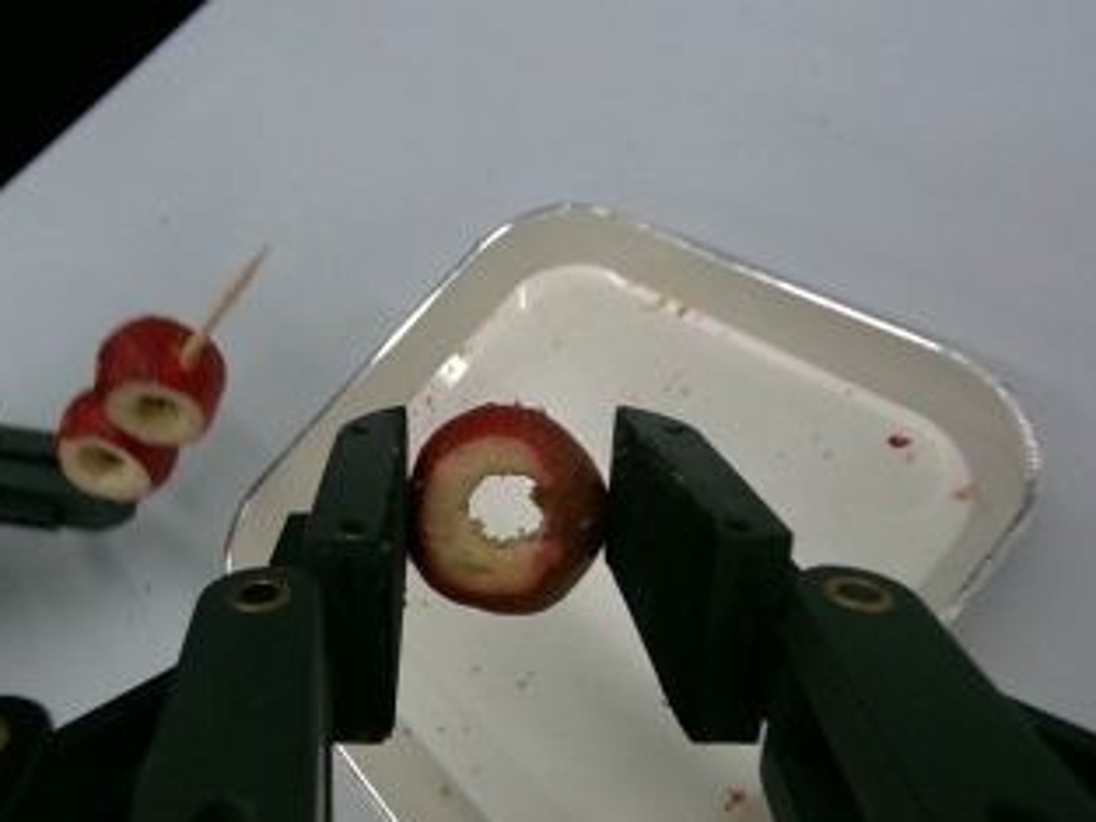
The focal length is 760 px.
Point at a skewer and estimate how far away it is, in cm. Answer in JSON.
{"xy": [201, 337], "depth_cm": 17.4}
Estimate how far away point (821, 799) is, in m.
0.06
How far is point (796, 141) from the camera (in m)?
0.22
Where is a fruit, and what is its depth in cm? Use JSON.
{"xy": [509, 575], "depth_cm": 8.4}
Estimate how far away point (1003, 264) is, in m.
0.18
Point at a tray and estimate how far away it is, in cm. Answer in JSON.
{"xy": [590, 316], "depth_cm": 22.0}
